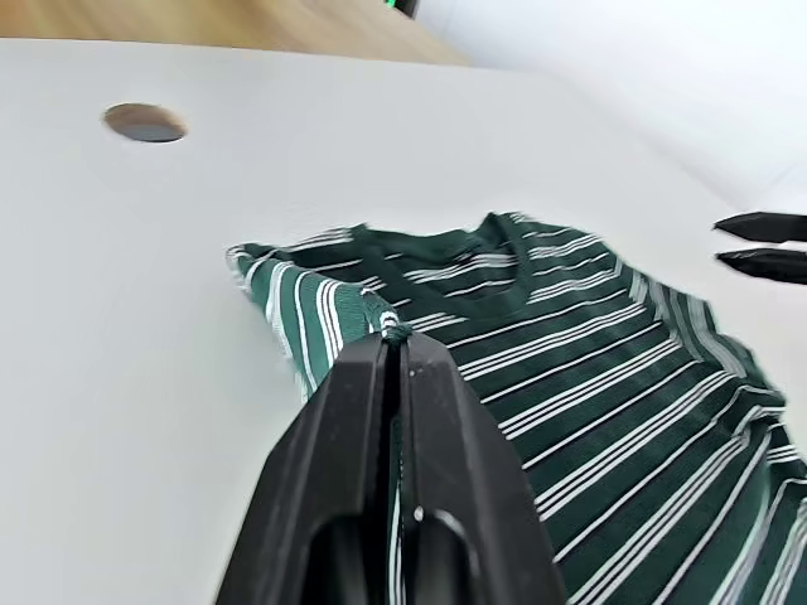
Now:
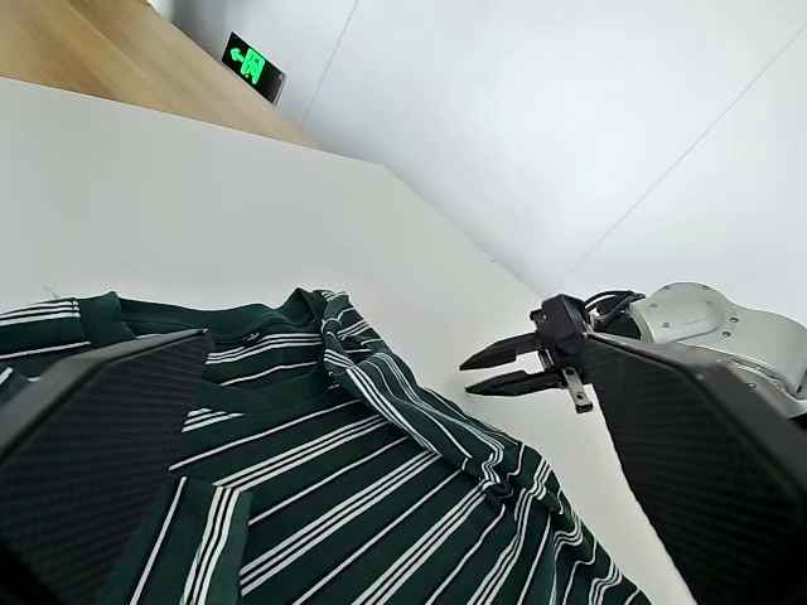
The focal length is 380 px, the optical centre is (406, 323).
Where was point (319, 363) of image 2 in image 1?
[517, 281]
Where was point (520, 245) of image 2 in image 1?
[715, 147]
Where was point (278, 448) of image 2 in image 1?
[497, 347]
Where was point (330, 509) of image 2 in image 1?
[546, 399]
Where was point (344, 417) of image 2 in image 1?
[551, 327]
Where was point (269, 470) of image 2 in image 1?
[493, 364]
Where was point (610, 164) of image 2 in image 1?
out of view
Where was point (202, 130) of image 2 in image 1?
[382, 69]
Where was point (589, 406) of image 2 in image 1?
out of view
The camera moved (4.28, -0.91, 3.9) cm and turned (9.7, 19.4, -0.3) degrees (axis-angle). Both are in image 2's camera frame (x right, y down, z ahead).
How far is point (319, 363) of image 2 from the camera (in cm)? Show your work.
Same point in image 1: (517, 281)
Lens distortion: small
Without the rotation = (517, 281) rotated by (-9.7, -19.4, 0.3) degrees = (385, 347)
Shift in x = 385 − 319 = 66 px
Pixels from centre = 385 − 406 = -21 px
Depth = (focal length × move right − pixels from centre × move ahead) / shift = (380 × 4.28 − (-21) × 3.9) / 66 = (1626.4 − (-81.9)) / 66 = 1708.3 / 66 = 25.9 cm
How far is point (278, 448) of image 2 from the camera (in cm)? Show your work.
Same point in image 1: (497, 347)
Lens distortion: small
Without the rotation = (497, 347) rotated by (-9.7, -19.4, 0.3) degrees = (367, 412)
Shift in x = 367 − 278 = 89 px
Pixels from centre = 367 − 406 = -39 px
Depth = (focal length × move right − pixels from centre × move ahead) / shift = (380 × 4.28 − (-39) × 3.9) / 89 = (1626.4 − (-152.1)) / 89 = 1778.5 / 89 = 20.0 cm
